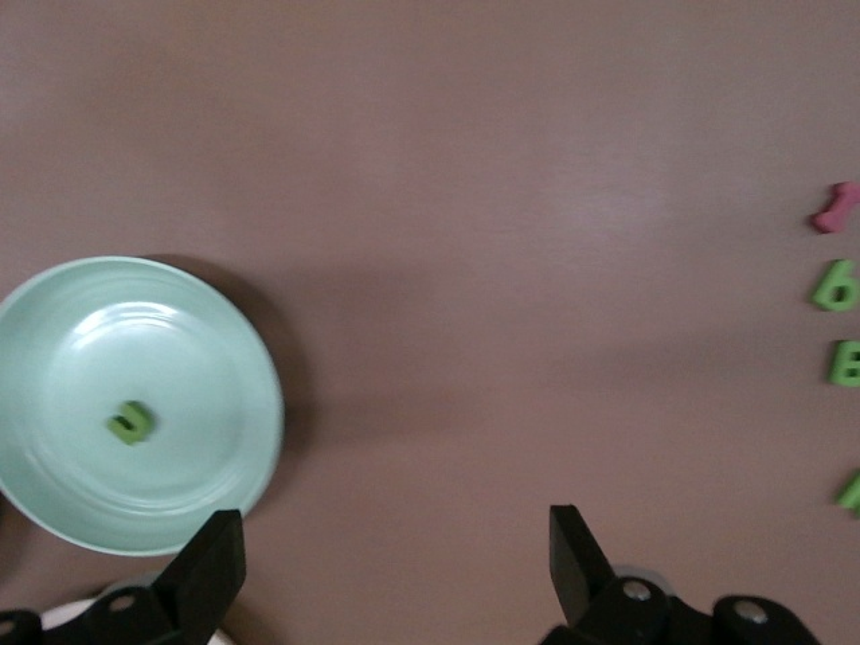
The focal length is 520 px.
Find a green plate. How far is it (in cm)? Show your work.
Pixel: (102, 332)
Opposite edges: (141, 260), (141, 554)
Size in the image = 554 - 260 = 294 px
True size ~ 19.5 cm
Distance = focal length * true size / size in the image = 520 * 19.5 / 294 = 34.5 cm
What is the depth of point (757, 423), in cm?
36.5
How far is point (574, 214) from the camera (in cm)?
34.4
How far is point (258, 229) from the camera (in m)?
0.343
